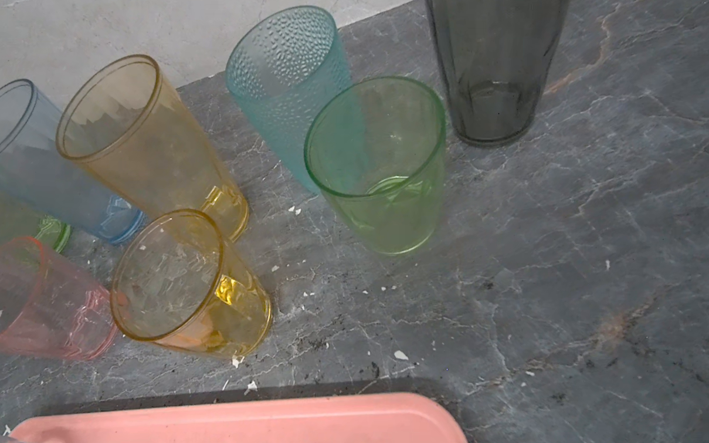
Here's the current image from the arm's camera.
From the camera's point of view, is point (532, 24) or point (275, 73) farther away?
point (275, 73)
Locate the dark grey tabletop and estimate the distance from the camera (centimetres). If it isn't there, say "unknown".
(687, 210), 26 cm
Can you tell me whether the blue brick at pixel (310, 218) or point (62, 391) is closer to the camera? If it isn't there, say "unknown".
unknown
